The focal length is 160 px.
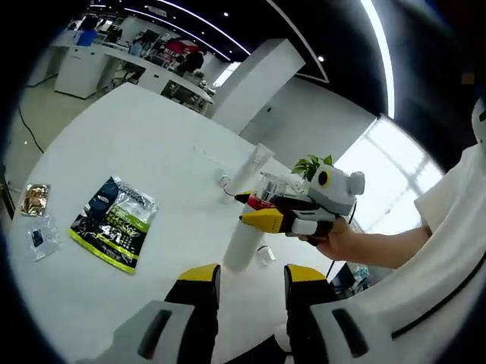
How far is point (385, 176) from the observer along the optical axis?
177.3cm

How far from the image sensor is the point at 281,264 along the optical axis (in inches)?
15.63

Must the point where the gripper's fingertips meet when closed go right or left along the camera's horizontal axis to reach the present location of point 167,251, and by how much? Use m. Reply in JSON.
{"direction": "left", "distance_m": 0.131}

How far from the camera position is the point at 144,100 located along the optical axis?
1.785 feet

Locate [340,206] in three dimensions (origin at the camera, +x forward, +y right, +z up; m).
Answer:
(0.211, 0.134, -0.022)

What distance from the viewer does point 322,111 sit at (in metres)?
2.588

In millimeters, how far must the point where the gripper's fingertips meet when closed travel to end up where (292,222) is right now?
93

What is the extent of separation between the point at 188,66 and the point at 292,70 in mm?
2369

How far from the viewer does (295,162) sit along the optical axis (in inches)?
110.43

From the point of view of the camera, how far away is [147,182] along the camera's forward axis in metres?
0.290

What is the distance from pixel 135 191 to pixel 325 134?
2929mm

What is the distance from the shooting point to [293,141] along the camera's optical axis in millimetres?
2880

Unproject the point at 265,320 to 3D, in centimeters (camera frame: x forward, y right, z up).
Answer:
(22.9, 2.9, -24.1)

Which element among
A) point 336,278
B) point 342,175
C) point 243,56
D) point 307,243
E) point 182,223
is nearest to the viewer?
point 342,175

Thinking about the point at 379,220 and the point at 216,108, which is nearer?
the point at 379,220

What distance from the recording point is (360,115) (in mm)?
2108

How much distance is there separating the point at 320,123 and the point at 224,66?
489.9 cm

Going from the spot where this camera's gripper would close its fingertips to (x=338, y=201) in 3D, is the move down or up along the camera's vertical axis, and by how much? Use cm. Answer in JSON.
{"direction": "up", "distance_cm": 3.6}

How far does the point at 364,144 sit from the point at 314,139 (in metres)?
0.931

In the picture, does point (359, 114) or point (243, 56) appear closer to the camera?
point (359, 114)

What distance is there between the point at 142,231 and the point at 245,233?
166 millimetres

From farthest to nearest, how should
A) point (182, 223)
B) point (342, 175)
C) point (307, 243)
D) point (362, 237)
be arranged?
point (307, 243)
point (182, 223)
point (362, 237)
point (342, 175)

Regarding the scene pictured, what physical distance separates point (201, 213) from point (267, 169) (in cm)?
75.6

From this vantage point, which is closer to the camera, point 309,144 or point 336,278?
point 336,278

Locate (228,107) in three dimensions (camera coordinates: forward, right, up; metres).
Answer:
(2.477, -0.379, 1.461)

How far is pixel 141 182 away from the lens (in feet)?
0.901

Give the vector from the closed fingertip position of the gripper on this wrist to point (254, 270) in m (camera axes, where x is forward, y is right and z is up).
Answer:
(0.196, 0.011, -0.120)
